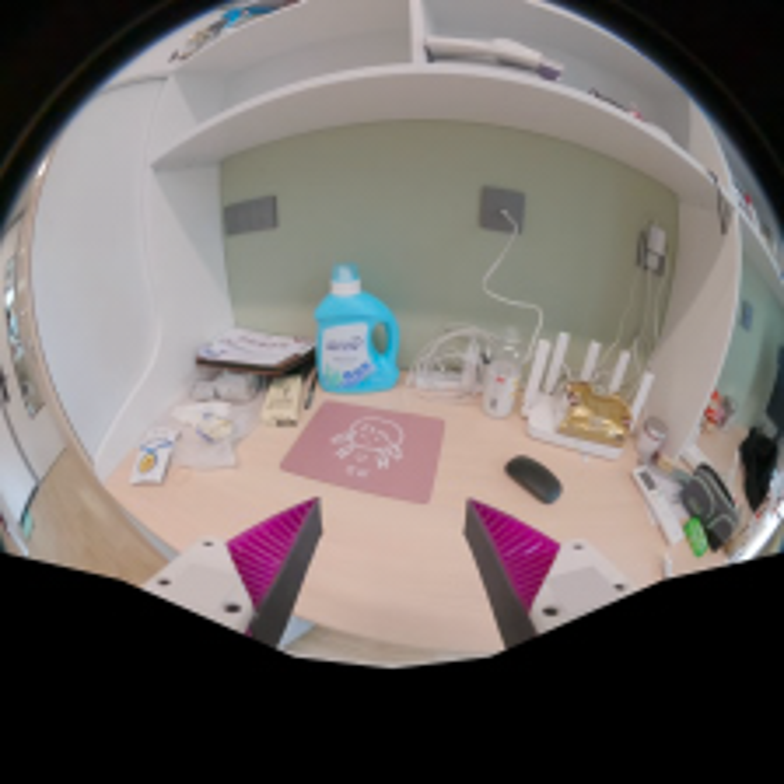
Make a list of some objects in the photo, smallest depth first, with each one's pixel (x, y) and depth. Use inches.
- small white packet: [152, 460], 17.7 in
- black computer mouse: [523, 470], 18.2 in
- gold foil package: [586, 414], 19.5 in
- clear plastic bag: [201, 446], 19.8 in
- small white packet: [215, 428], 20.3 in
- pink mouse pad: [369, 449], 21.2 in
- clear plastic bottle: [502, 376], 21.8 in
- blue detergent bottle: [344, 358], 24.8 in

